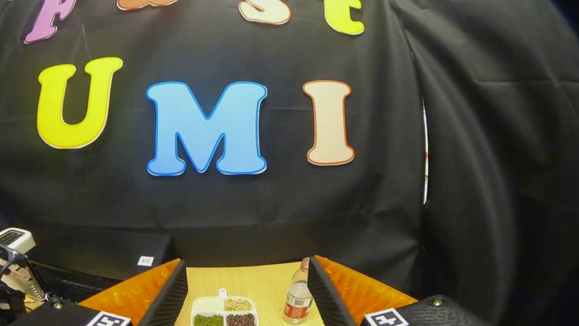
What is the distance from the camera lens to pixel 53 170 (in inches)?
18.78

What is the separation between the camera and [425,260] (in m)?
0.853

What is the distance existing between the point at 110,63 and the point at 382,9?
1222mm

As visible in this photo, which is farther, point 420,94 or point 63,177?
point 420,94

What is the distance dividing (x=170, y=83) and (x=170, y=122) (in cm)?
13.5

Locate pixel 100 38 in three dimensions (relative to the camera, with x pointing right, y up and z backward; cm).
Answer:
(-58.4, 46.8, -50.8)

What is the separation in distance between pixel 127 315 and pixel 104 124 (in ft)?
2.278

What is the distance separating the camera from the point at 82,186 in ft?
1.717

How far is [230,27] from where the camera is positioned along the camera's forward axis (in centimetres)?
66.4

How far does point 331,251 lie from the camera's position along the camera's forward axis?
2.727ft

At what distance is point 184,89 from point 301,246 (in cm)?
67.6

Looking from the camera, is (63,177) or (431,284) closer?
(63,177)

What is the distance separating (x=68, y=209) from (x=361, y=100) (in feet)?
3.576

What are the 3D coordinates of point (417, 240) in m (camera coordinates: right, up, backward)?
(0.572, -0.370, -0.905)

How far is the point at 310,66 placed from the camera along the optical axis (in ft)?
2.520

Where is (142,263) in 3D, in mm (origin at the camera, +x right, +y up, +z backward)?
(-280, -231, -377)

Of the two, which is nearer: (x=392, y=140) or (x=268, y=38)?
(x=268, y=38)

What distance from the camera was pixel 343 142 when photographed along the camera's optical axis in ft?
2.668

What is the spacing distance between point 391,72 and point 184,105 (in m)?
0.814

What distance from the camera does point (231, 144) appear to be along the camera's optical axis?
677 mm

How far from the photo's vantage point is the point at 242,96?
68.2 cm
